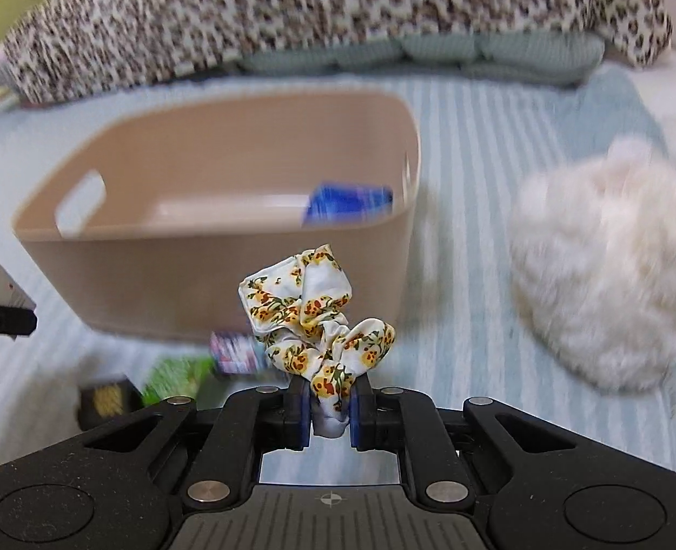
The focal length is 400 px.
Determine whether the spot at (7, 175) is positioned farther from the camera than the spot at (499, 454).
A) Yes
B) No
A
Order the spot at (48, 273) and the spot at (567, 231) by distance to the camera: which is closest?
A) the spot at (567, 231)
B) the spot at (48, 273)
A
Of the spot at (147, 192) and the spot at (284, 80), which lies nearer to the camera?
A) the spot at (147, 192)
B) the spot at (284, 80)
A
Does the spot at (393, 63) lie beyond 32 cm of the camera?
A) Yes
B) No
A
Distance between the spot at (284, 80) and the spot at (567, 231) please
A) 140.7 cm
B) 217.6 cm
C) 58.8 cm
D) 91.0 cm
C
